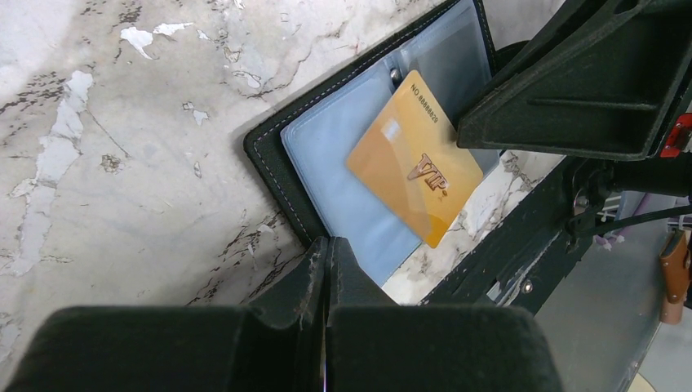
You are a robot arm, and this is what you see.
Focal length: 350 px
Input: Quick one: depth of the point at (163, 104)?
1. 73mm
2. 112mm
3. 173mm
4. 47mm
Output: 2
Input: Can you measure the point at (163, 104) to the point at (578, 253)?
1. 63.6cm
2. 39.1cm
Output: 2
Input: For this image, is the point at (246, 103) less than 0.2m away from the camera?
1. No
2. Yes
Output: 2
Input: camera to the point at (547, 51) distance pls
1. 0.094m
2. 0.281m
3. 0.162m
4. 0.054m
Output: 3
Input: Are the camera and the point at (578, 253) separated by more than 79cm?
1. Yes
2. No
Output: 2
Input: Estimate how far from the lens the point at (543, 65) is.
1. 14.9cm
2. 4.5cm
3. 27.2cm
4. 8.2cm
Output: 1
